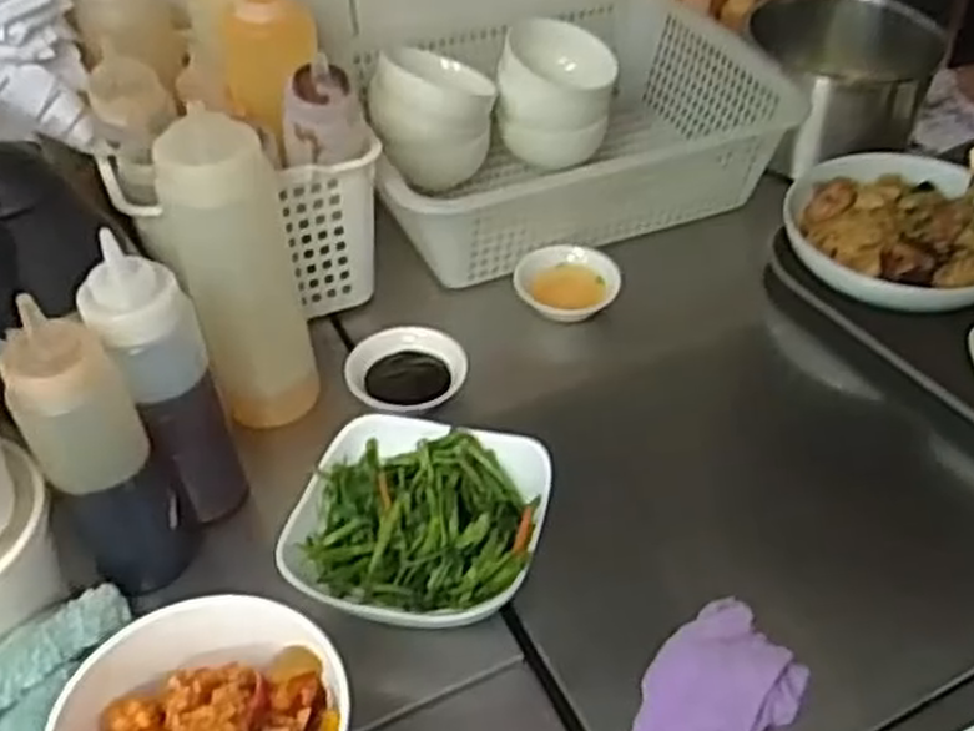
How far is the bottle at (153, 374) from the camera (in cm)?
60.7
